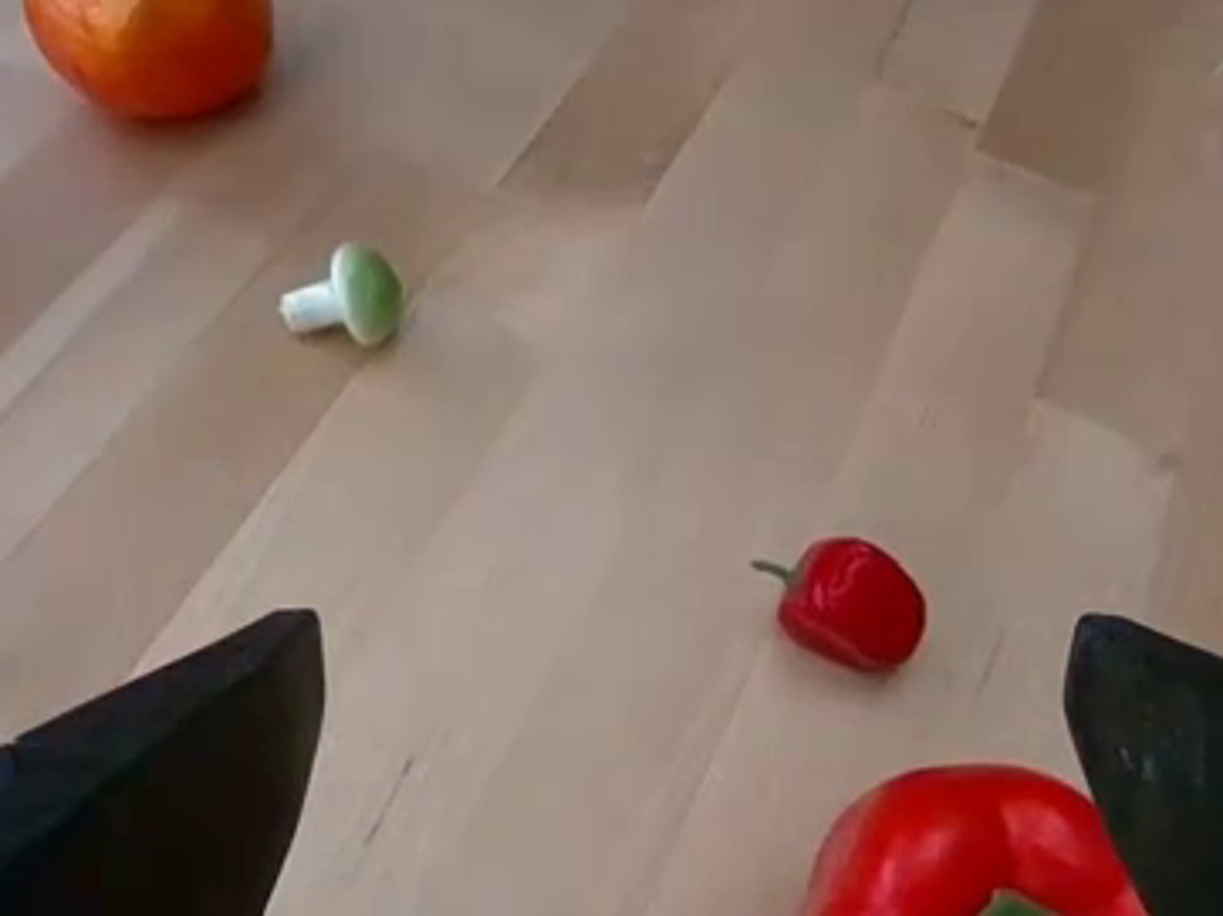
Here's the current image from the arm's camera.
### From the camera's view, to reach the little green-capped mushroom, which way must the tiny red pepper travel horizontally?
left

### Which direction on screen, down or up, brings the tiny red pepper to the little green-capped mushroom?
up

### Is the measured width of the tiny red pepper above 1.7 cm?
Yes

